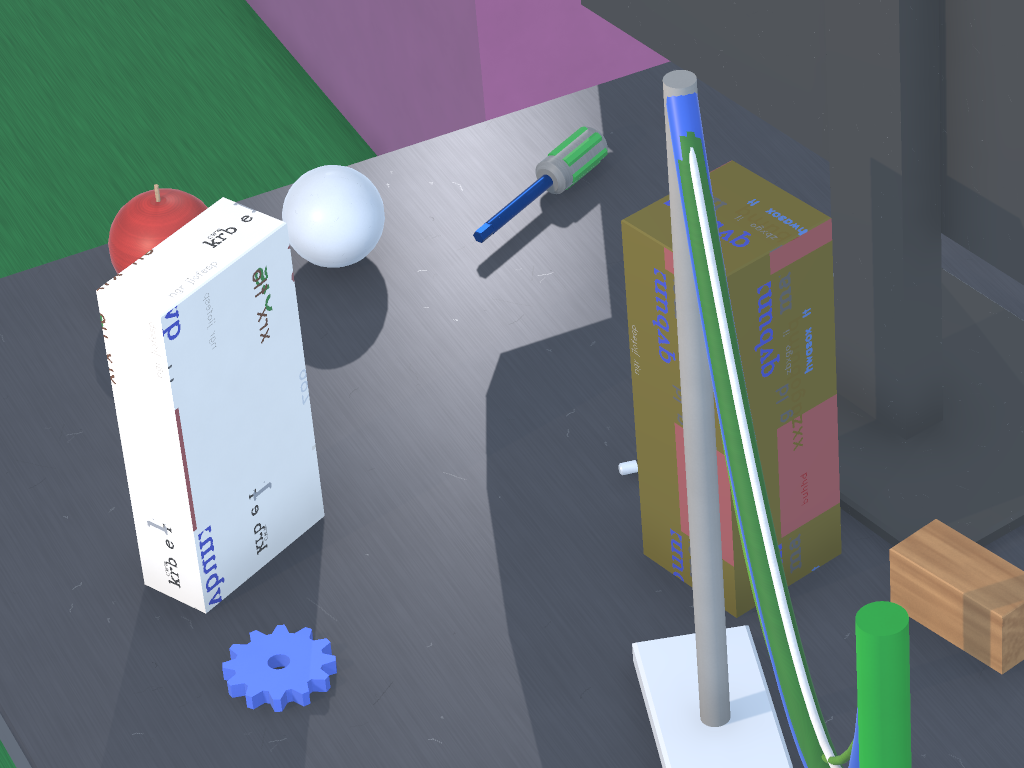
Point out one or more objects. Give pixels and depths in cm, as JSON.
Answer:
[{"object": "block", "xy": [961, 593], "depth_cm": 193.2}, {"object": "box", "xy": [776, 369], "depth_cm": 191.7}]

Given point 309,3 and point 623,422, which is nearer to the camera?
point 623,422

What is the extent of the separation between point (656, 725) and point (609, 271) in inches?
15.32

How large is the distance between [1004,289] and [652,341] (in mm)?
324

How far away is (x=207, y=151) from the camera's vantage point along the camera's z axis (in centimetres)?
383.6

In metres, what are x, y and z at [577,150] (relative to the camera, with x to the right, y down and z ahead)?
(0.037, -0.132, 2.284)

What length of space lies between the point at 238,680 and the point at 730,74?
0.42m

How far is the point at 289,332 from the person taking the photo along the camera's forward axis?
6.537ft

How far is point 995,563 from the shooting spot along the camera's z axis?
194.7 centimetres

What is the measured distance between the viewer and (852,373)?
2086 mm

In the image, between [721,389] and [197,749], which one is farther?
[197,749]

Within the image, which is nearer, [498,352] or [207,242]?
[207,242]

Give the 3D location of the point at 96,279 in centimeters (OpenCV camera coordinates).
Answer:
(-23.1, -5.8, 225.4)

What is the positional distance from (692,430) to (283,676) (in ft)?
0.92

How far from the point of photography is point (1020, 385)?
2100 mm

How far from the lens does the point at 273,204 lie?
2301 millimetres

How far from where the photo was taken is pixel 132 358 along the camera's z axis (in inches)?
76.29

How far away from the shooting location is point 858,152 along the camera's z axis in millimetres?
1995
